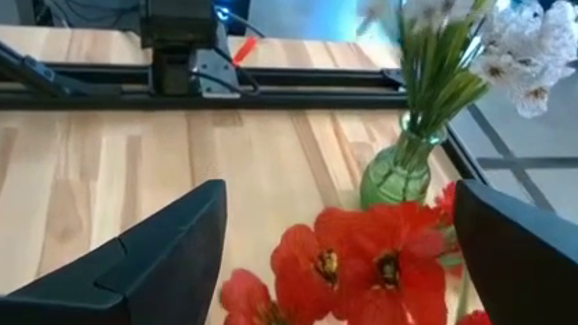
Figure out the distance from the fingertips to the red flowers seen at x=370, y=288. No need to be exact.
about 2 cm
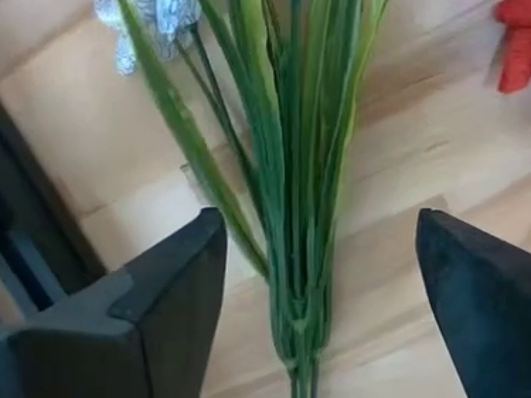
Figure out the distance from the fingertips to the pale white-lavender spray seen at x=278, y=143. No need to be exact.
about 3 cm
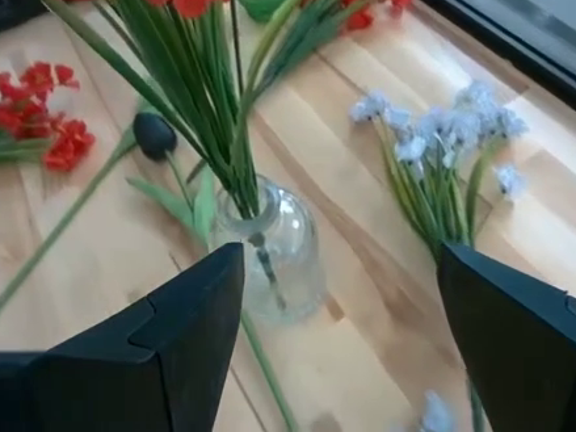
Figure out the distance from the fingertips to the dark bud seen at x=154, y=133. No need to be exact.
about 32 cm
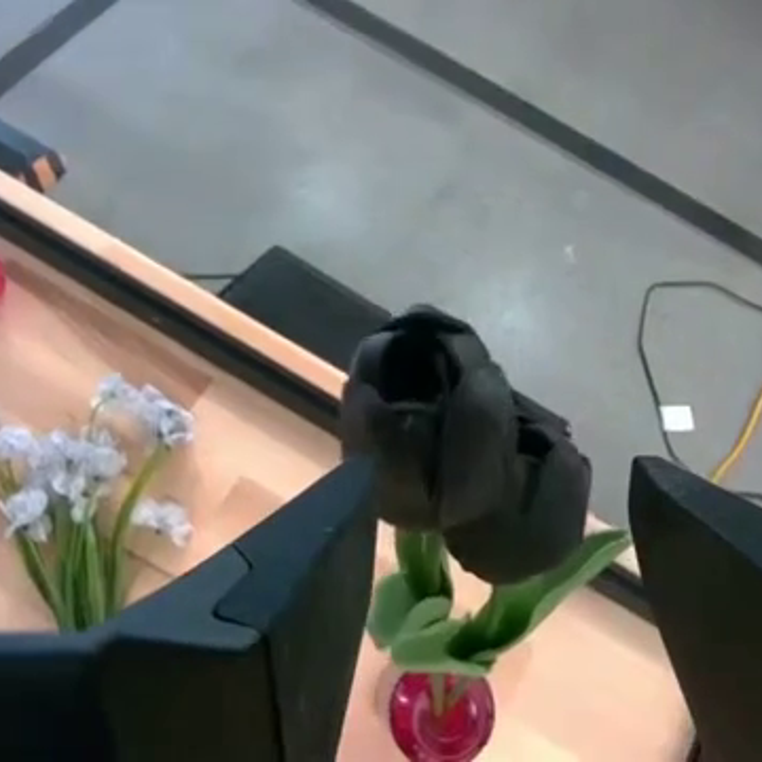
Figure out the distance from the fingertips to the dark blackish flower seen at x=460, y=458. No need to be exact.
about 2 cm
